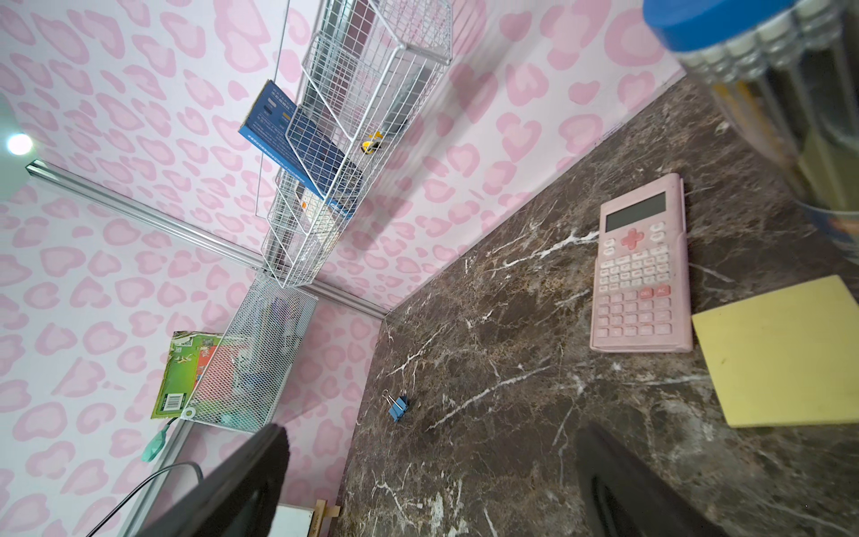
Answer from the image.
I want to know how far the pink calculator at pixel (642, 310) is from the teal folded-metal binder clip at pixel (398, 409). Approximately 50.4 centimeters.
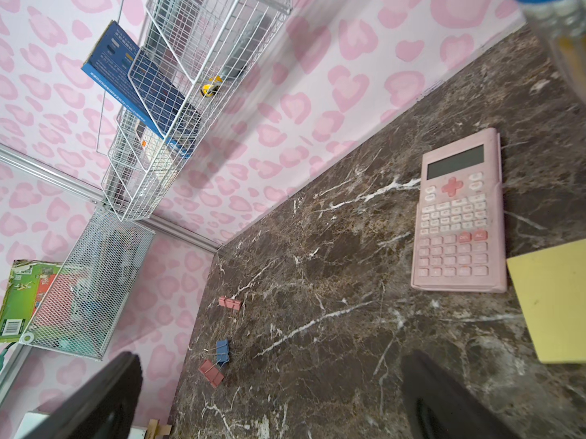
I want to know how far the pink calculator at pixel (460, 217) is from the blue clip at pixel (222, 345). Approximately 52.9 centimeters.
